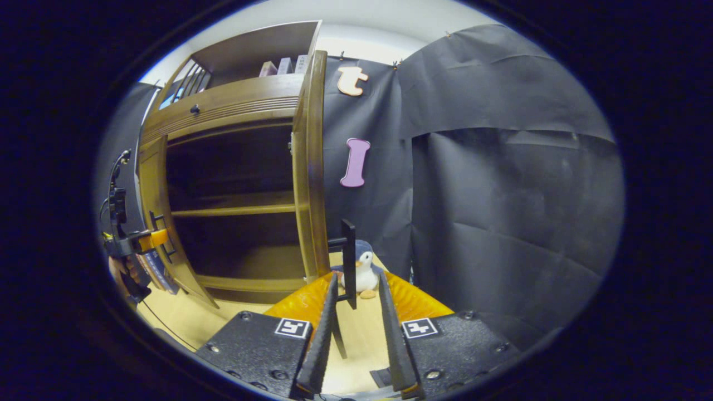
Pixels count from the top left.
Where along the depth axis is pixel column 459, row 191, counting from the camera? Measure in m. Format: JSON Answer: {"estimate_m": 0.585}
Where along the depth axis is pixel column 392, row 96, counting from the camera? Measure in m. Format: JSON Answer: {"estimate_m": 0.931}
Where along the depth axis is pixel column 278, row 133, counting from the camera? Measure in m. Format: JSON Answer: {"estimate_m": 0.409}
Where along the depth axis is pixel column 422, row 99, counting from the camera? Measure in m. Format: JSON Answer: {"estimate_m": 0.693}
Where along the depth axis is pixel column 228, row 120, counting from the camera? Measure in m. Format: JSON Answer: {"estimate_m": 0.270}
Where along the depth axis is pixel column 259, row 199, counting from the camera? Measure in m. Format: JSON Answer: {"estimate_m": 0.475}
